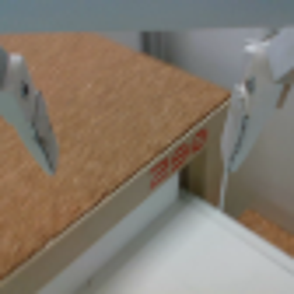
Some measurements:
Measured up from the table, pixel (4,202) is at 0.000 m.
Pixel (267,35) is 0.015 m above the table.
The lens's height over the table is 0.211 m.
